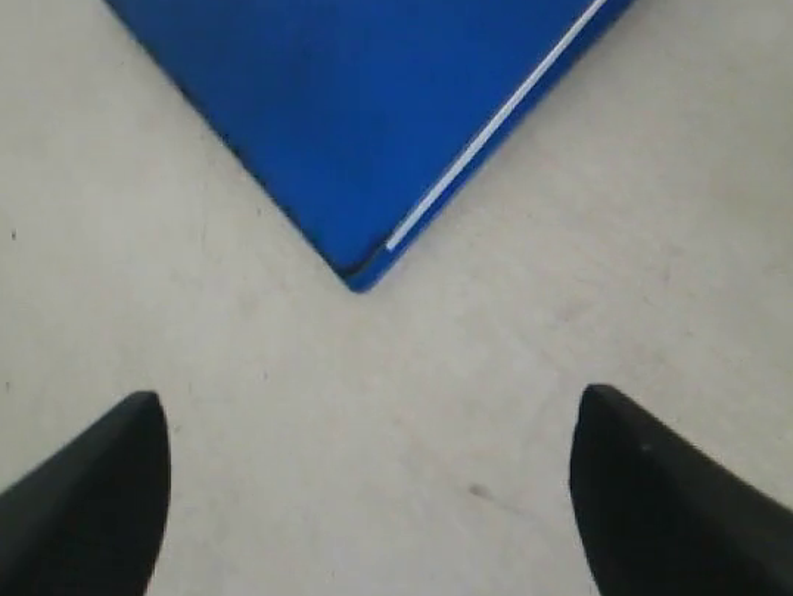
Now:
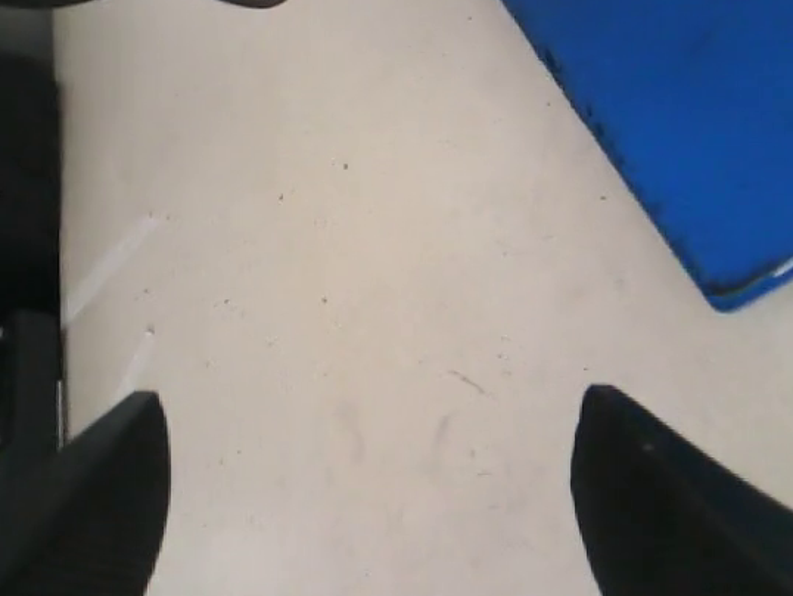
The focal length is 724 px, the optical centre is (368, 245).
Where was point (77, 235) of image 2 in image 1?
out of view
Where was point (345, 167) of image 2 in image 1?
[14, 235]
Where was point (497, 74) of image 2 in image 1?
[151, 118]
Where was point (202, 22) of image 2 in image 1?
out of view
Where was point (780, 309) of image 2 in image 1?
[404, 276]
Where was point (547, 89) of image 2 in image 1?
[196, 124]
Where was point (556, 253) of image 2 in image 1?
[225, 273]
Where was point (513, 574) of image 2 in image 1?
[228, 595]
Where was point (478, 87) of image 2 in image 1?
[135, 133]
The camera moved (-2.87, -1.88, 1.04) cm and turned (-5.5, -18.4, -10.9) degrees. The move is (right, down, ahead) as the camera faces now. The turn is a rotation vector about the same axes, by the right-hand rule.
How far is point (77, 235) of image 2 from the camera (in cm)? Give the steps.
Same point in image 1: out of view, so can't triangulate
Estimated depth ≈ 50.5 cm
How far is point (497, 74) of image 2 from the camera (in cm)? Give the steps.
Same point in image 1: (151, 118)
Lens distortion: small
Corrected for the turn = (151, 118) rotated by (5.5, 18.4, 10.9) degrees = (420, 34)
Shift in x = 420 - 497 = -77 px
Pixels from centre = 420 - 368 = 52 px
Depth = (focal length × move right - pixels from centre × move ahead) / shift = (724 × (-2.87) - 52 × 1.04) / (-77) = (-2077.88 - 54.08) / (-77) = -2131.96 / (-77) = 27.7 cm
